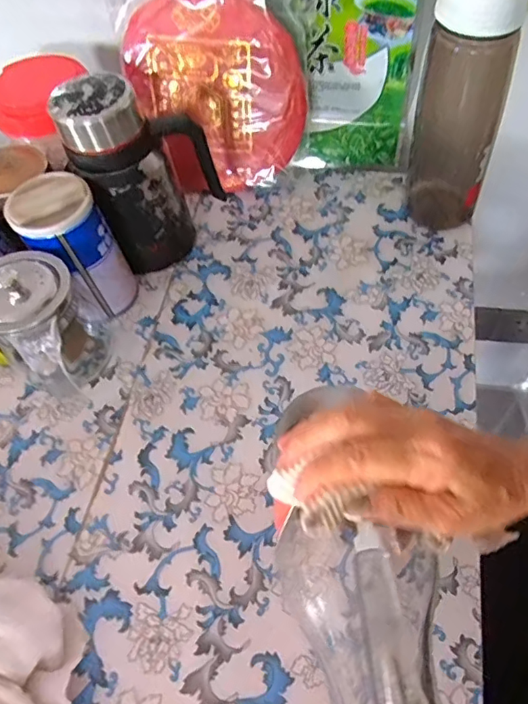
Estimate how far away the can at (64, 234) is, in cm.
46.4
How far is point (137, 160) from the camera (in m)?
0.45
